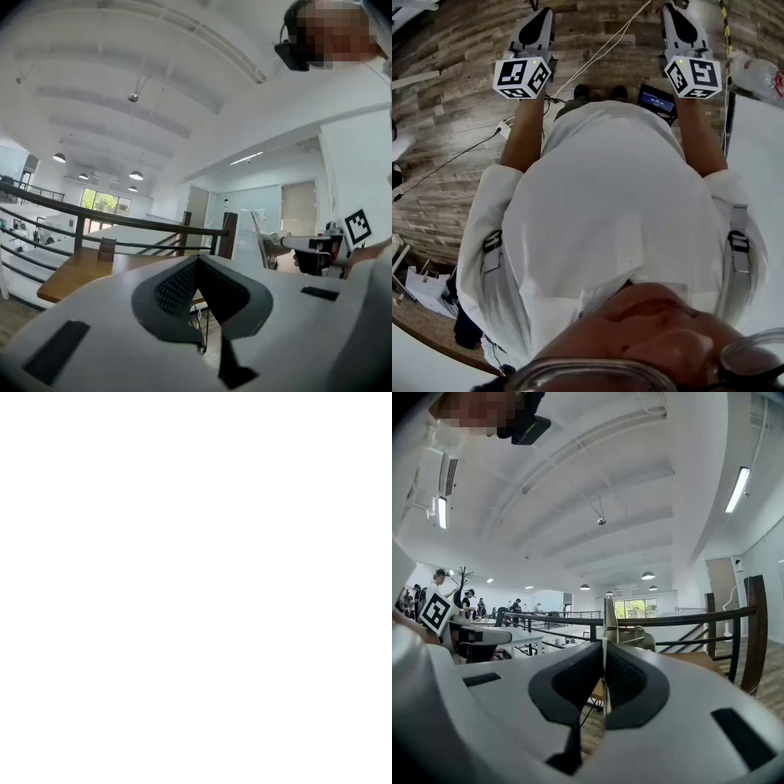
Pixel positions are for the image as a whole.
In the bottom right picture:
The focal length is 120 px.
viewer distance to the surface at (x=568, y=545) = 4.51 m
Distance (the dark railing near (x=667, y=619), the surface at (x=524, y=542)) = 4.90 m
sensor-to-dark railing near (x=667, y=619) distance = 0.83 m
